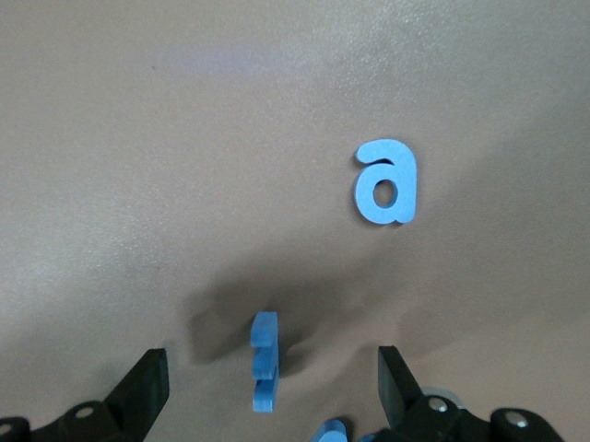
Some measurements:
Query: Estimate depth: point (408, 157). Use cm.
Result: 13.8 centimetres
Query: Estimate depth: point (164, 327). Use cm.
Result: 16.0 centimetres
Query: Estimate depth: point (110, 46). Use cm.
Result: 14.3 centimetres
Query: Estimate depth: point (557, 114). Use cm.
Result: 14.1 centimetres
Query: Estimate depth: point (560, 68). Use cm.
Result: 13.9 centimetres
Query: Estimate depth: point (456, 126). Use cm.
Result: 14.3 centimetres
